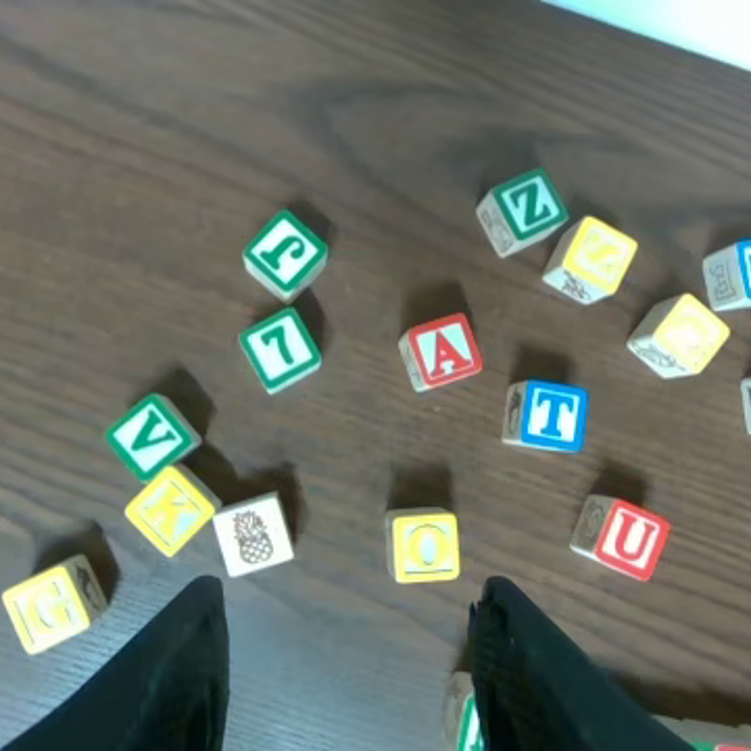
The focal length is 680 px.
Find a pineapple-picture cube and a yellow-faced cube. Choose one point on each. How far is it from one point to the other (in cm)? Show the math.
Pineapple-picture cube: at (253, 543), depth ≈ 30.6 cm
Yellow-faced cube: at (420, 533), depth ≈ 31.3 cm
Difference in the image plane ≈ 7.6 cm
Depth difference = 31.3 − 30.6 = 0.7 cm
Distance = √(difference in the image plane² + depth difference²) = √(7.6² + 0.7²) = 7.6 cm
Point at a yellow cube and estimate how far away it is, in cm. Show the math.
Position in the image: (597, 251)
Edge pixels: (571, 297), (609, 226)
Apparent size = √((609 − 571)² + (297 − 226)²) = 81 px
Real size ≈ 3.9 cm
Depth = focal length × real size ÷ apparent size = 680 × 3.9 ÷ 81 = 32.7 cm
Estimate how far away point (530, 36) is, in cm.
37.2
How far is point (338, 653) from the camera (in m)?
0.334
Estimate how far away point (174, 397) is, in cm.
34.0
